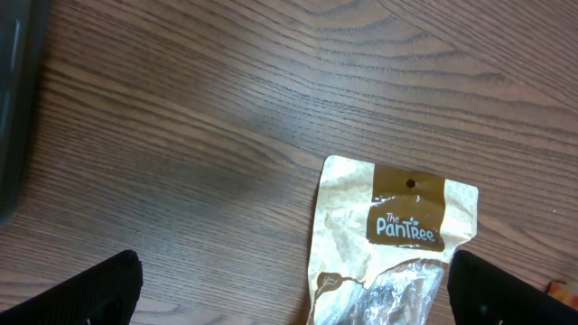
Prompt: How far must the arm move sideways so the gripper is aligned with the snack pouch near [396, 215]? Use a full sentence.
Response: Laterally, the snack pouch near [396, 215] lies away from the gripper tips by 3.7 in to the right.

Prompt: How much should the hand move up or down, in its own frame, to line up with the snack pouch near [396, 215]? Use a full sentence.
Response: The up/down move of the end effector in its own frame that lines it up with the snack pouch near [396, 215] is 3.2 in down.

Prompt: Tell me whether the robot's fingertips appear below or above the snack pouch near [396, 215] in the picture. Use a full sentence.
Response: The robot's fingertips appear below the snack pouch near [396, 215] in the picture.

